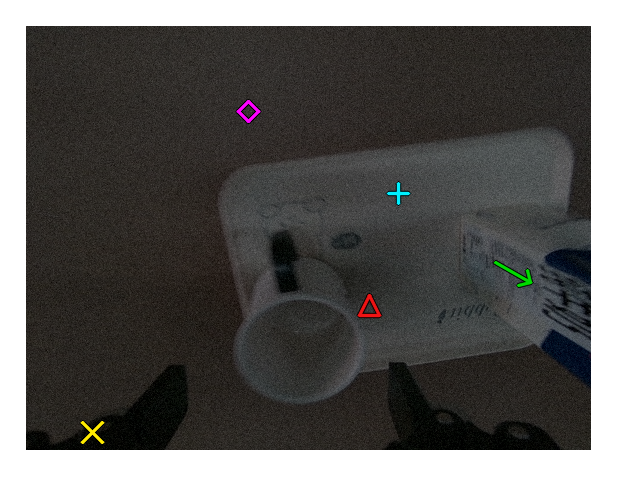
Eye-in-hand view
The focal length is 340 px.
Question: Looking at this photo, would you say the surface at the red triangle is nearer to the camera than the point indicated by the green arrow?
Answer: No.

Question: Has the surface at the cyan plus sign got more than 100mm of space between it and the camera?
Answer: Yes.

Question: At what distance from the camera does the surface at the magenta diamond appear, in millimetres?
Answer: 278mm.

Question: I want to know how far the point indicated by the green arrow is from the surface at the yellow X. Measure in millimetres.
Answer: 263mm.

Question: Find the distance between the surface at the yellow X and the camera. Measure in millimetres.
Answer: 100mm.

